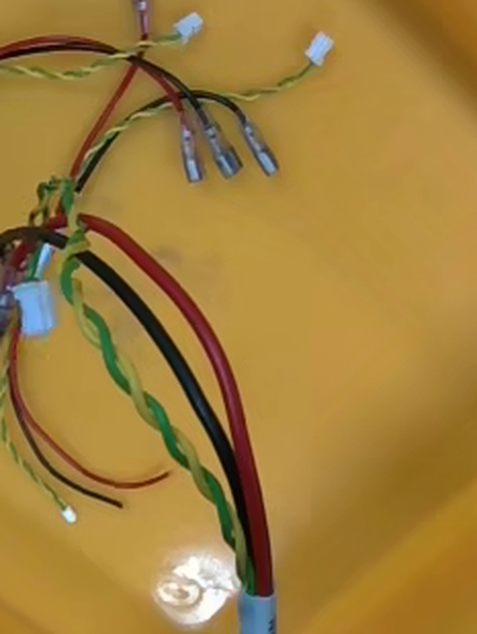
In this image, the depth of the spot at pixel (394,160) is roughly 0.251 meters.
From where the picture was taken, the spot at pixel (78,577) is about 0.316 meters away.
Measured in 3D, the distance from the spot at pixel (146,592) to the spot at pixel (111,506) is 0.041 meters.
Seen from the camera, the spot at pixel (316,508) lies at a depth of 0.298 meters.
